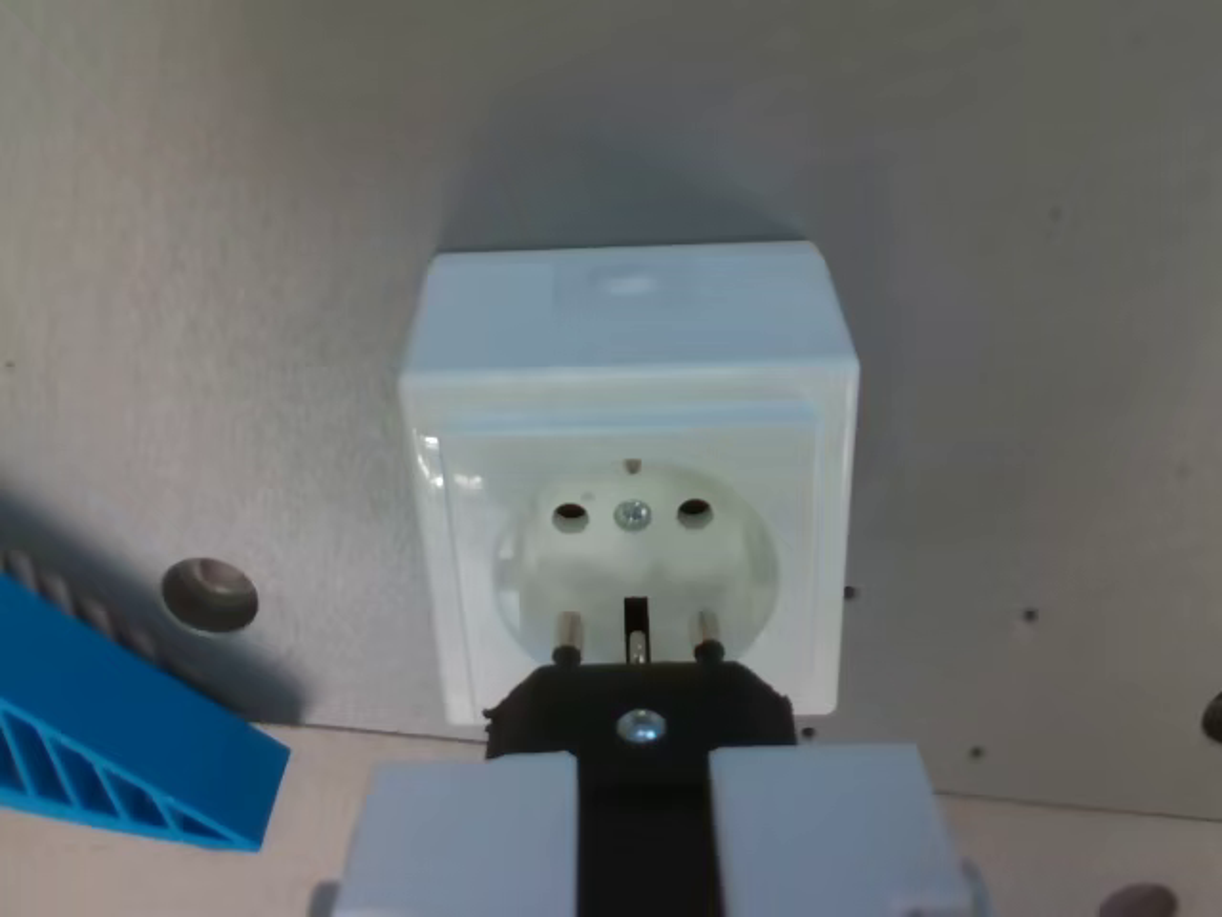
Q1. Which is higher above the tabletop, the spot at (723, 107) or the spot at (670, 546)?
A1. the spot at (670, 546)

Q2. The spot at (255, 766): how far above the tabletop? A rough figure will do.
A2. 16 mm

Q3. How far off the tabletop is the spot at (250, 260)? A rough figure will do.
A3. 0 mm

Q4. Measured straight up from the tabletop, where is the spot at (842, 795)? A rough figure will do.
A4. 106 mm

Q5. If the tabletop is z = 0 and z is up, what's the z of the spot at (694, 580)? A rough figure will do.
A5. 35 mm

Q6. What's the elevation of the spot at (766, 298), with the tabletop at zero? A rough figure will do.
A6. 22 mm

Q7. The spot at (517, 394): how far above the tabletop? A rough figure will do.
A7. 45 mm

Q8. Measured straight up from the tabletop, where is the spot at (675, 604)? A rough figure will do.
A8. 36 mm

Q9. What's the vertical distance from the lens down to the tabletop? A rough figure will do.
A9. 179 mm

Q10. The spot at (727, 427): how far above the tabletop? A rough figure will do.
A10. 46 mm

